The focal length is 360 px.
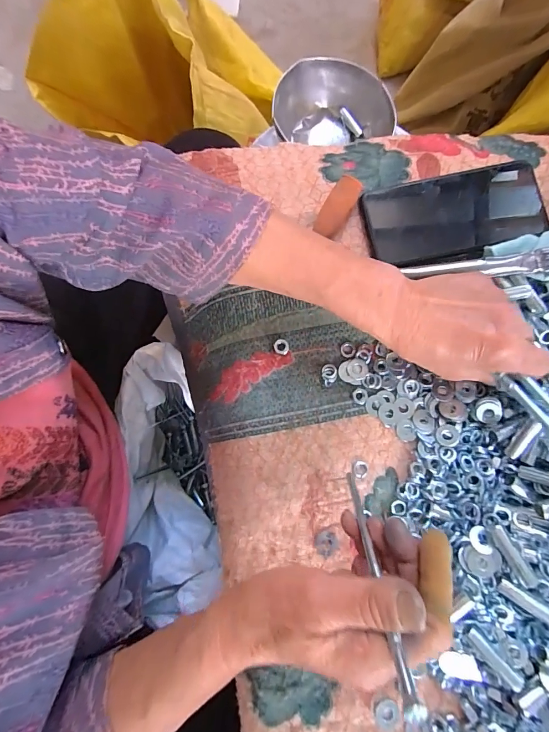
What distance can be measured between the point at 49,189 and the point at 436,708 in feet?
1.453

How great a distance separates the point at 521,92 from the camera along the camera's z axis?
60.7 cm

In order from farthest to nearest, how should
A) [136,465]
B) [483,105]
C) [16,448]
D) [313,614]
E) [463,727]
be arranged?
[483,105] → [136,465] → [463,727] → [16,448] → [313,614]

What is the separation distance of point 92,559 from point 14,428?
0.360ft

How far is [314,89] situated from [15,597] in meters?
0.547

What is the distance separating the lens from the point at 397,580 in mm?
199

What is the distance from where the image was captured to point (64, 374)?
27.6cm

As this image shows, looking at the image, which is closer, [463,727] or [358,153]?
[463,727]

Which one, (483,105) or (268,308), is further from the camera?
(483,105)

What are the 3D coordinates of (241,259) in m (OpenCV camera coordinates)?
(-0.023, -0.079, 0.260)

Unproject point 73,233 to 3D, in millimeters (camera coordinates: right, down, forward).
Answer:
(-123, -84, 223)

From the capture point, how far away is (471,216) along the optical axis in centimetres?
32.3

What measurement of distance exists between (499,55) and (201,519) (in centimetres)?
87.0

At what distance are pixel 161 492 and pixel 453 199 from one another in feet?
1.617

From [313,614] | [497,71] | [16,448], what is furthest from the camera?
[497,71]

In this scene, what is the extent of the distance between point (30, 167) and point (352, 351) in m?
0.259

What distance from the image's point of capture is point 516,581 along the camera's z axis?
270 millimetres

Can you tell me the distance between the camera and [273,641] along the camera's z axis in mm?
207

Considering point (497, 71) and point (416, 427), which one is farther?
point (497, 71)

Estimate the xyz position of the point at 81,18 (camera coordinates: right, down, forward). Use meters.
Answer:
(-0.271, -0.493, 0.492)

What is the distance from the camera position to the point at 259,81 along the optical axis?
662 mm

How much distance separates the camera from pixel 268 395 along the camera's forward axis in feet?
1.051

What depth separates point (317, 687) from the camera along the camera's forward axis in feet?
0.952
